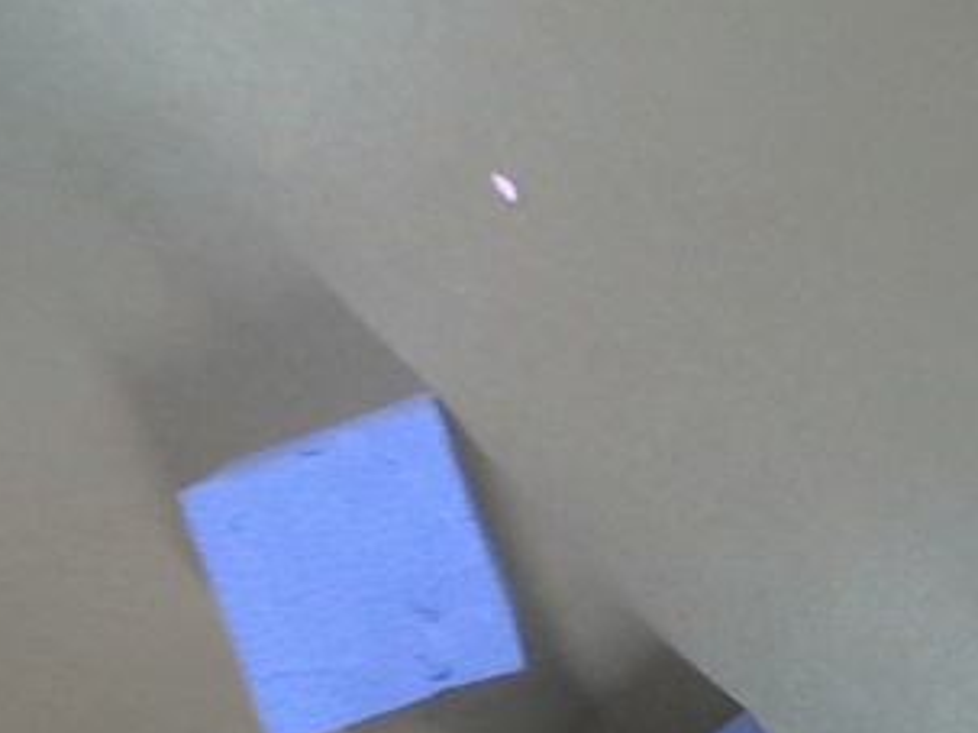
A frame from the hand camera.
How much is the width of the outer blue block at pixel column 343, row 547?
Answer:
5.9 cm
